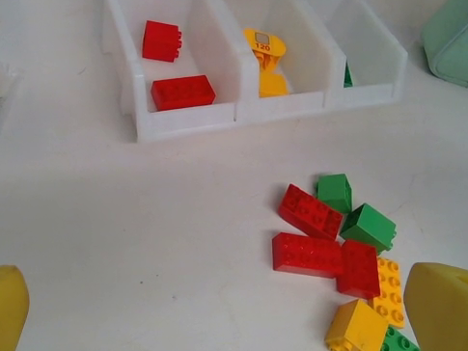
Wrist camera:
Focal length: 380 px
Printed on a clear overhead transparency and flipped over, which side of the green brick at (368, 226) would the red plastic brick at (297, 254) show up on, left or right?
right
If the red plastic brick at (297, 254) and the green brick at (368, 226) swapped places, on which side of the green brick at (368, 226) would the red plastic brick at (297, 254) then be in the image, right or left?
right
